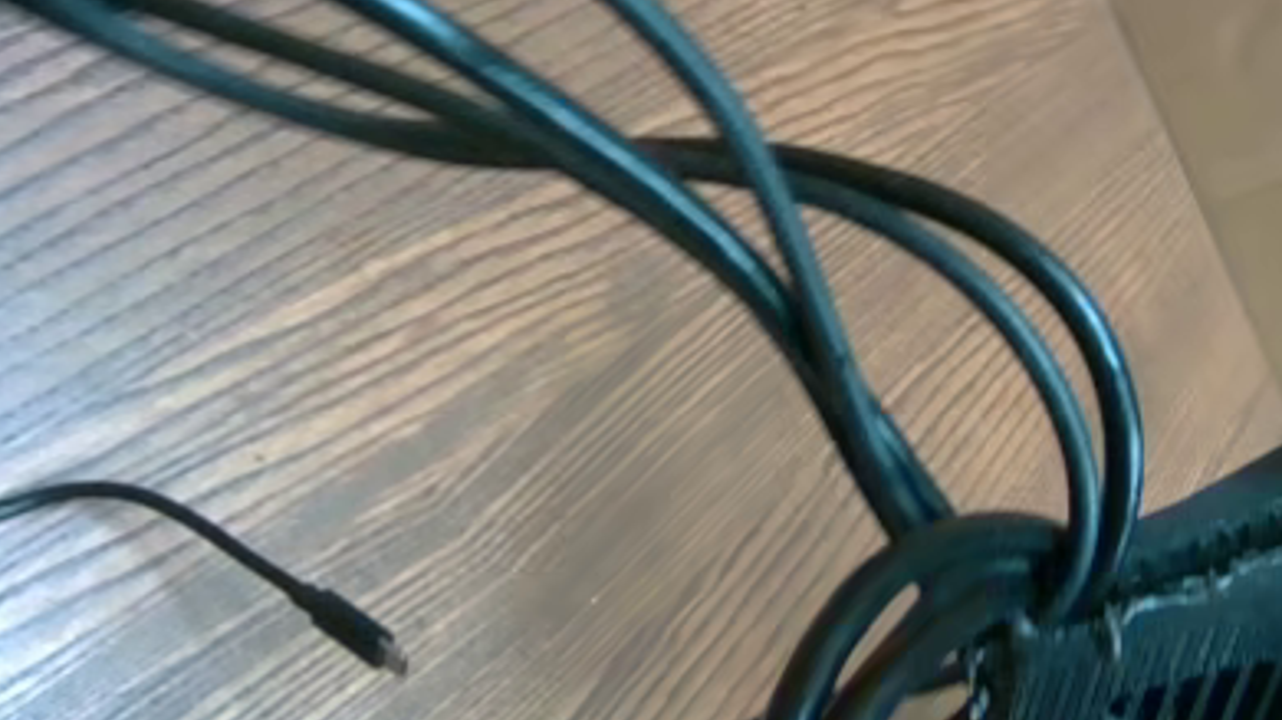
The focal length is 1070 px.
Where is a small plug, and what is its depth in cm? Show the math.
Location: (350, 626)
Edge pixels: (301, 594), (405, 663)
Size in pixels = √((405 - 301)² + (663 - 594)²) = 125 px
Physical size ≈ 3.9 cm
Depth = focal length × physical size / size in pixels = 1070 × 3.9 / 125 = 33.4 cm
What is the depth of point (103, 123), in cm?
31.1
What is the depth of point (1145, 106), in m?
0.773
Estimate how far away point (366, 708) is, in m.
0.333
